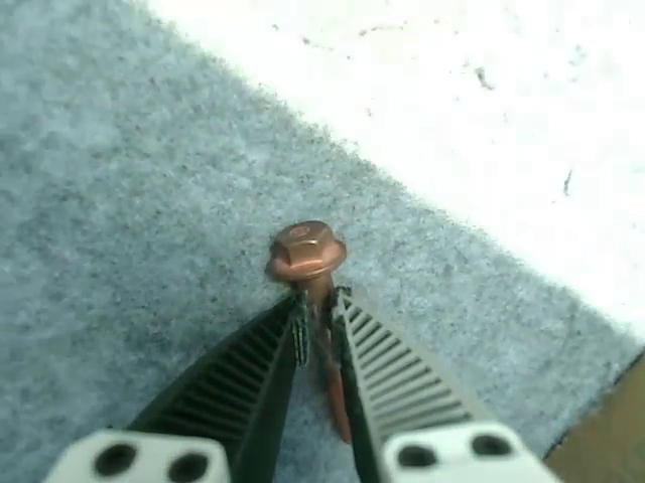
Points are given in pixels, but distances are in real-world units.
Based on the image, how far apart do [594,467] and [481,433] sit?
0.355 feet

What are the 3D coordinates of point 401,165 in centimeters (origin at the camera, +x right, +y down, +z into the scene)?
(2.2, -2.1, 12.8)

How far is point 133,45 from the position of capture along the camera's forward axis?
10.8cm

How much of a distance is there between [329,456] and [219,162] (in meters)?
0.101

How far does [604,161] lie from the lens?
13.8 cm

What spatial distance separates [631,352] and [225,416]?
147mm

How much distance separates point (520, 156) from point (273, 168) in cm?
7.2

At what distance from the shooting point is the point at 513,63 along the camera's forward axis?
125mm

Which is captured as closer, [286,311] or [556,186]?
[286,311]

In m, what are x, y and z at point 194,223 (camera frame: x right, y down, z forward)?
(-0.034, -0.004, 0.122)

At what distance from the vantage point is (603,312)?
0.502ft

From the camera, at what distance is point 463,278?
0.461 feet

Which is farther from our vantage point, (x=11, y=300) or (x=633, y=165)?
(x=633, y=165)

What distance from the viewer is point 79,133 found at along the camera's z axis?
0.365 feet

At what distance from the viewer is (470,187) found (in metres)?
0.133

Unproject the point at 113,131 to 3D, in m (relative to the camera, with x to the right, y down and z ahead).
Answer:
(-0.051, -0.027, 0.112)

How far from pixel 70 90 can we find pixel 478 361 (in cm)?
14.1

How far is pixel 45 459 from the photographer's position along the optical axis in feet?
0.437

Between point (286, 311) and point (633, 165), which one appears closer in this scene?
point (286, 311)

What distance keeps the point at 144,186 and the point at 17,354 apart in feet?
0.192

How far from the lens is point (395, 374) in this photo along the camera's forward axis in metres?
0.094
